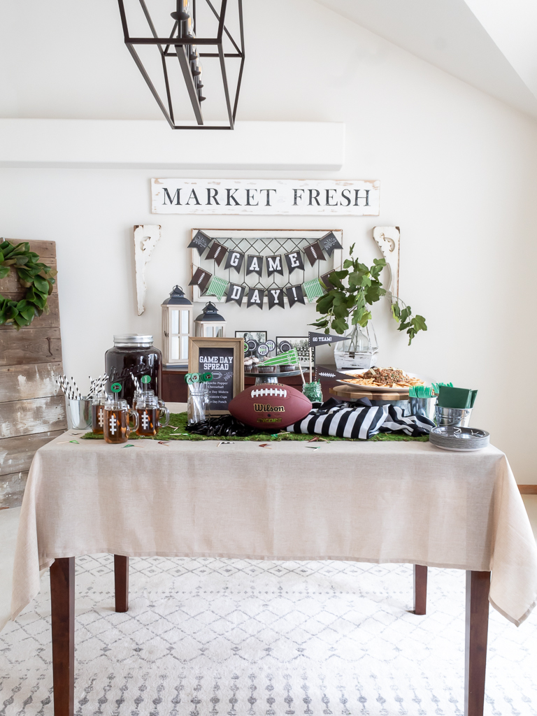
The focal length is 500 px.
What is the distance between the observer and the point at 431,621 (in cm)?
203

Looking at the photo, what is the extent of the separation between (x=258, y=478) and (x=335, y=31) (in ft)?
11.1

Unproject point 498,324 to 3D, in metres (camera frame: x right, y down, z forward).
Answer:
(1.67, -0.24, 3.59)

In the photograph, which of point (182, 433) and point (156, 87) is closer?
point (182, 433)

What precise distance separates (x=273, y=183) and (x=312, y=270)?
674 mm

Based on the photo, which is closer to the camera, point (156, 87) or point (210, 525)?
point (210, 525)

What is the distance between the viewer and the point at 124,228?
359 cm

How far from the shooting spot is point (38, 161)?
3438 mm

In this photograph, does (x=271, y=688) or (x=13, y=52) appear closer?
(x=271, y=688)

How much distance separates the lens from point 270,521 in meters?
1.39

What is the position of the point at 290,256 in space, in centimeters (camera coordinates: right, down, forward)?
(16, -73, 354)

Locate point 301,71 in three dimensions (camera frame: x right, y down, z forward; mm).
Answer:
(230, -2024, 3500)

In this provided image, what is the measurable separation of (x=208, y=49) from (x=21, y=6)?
4.86 ft

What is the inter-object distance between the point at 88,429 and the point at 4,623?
1.06 meters

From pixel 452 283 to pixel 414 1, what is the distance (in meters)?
1.75

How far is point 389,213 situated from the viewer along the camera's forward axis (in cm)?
356

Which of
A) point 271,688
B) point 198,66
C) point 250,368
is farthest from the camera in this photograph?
point 250,368

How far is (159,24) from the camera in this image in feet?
11.7

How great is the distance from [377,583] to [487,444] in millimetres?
1249

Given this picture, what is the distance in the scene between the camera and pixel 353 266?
3.29 m

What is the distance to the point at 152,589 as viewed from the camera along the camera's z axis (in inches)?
89.3

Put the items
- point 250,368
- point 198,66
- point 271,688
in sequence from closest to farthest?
point 198,66
point 271,688
point 250,368

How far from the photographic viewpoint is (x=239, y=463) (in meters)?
1.38
